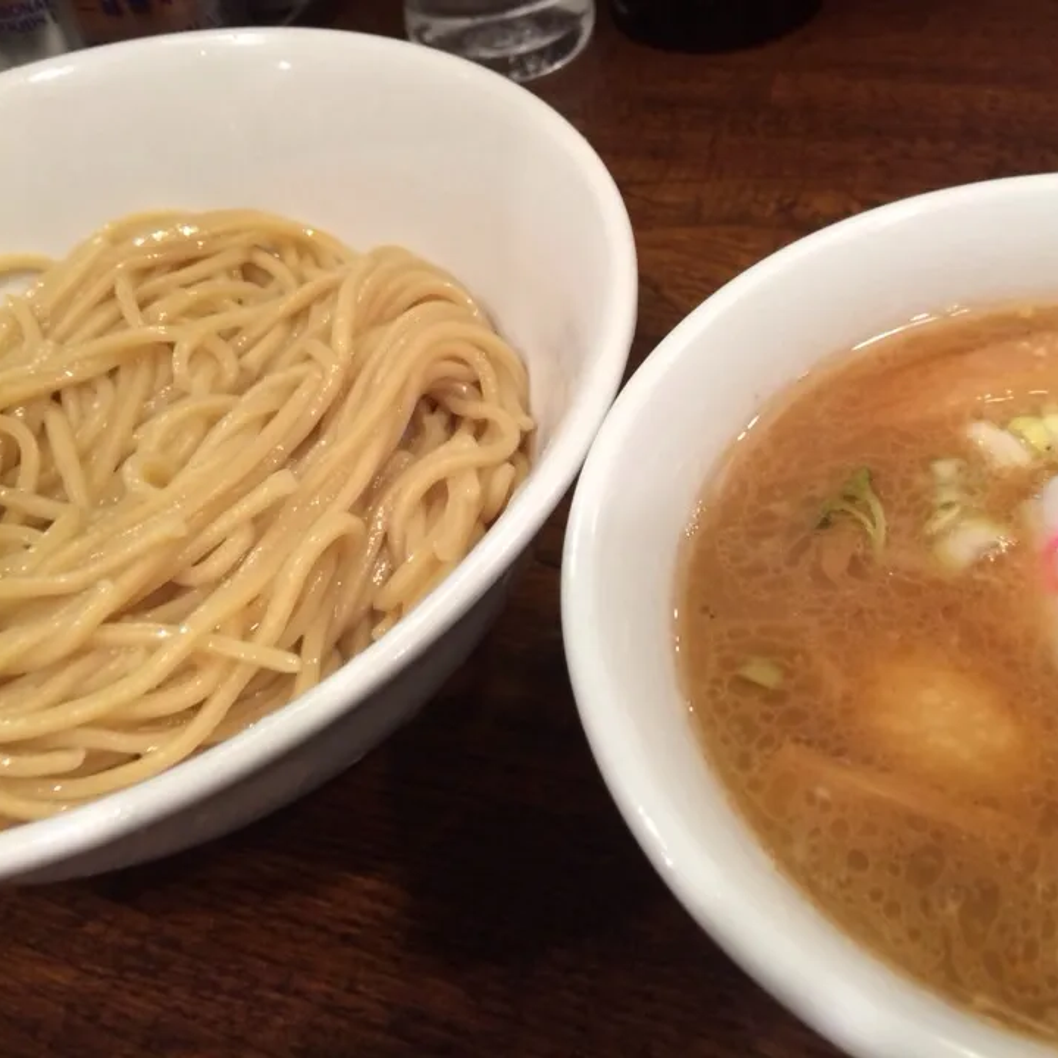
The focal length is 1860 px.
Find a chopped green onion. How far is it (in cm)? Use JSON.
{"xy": [858, 509], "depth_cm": 37.9}
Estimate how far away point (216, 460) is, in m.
0.41
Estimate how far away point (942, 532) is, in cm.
37.5
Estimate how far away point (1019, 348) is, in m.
0.40
